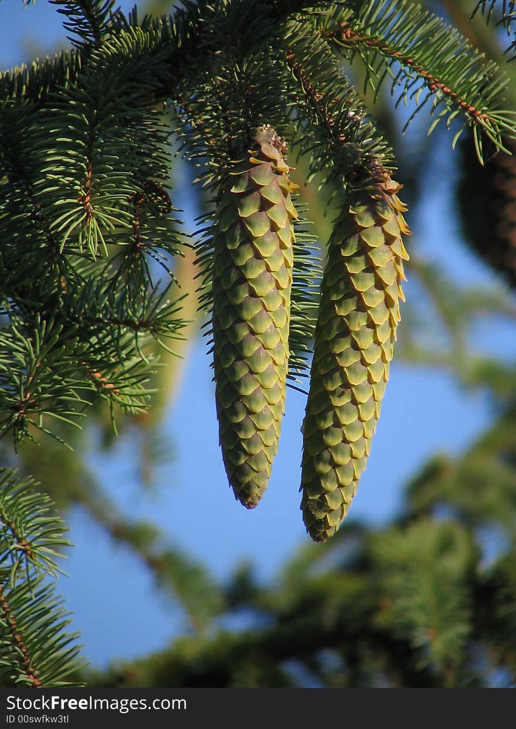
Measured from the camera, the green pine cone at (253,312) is 35.9 centimeters away.
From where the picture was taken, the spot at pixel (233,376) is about 36.0 centimeters away.
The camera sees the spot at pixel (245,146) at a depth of 37.3 centimeters.
